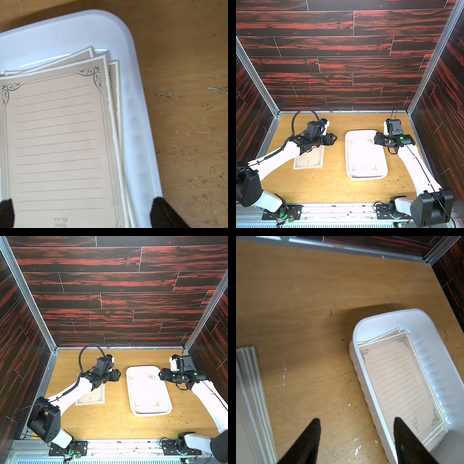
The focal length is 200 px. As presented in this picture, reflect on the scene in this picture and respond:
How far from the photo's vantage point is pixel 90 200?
0.921ft

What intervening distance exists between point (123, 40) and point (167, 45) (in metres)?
0.09

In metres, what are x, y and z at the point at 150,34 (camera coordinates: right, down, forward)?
(0.049, -0.103, 0.290)

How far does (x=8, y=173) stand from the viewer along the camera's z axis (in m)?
0.29

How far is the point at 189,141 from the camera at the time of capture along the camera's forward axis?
27.9 cm

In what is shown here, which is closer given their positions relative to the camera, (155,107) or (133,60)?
(133,60)

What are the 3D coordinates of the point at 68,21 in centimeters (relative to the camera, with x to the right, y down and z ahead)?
(-5.5, -10.4, 23.3)

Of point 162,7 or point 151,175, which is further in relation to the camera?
point 162,7

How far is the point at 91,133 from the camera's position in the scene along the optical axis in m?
0.28

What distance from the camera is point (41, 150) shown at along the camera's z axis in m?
0.29

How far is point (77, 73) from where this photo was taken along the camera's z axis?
0.955 ft

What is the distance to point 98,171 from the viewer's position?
0.925 feet

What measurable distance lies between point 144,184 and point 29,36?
0.23 meters

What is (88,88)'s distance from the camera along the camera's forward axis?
288 millimetres

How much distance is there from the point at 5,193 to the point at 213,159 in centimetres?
28.2

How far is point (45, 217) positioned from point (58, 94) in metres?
0.16

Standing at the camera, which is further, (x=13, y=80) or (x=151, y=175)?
(x=13, y=80)

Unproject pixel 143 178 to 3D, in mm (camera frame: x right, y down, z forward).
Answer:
(33, 72, 266)

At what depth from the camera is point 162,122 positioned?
28.3cm

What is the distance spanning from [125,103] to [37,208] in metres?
0.19

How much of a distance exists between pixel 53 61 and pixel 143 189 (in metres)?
0.20
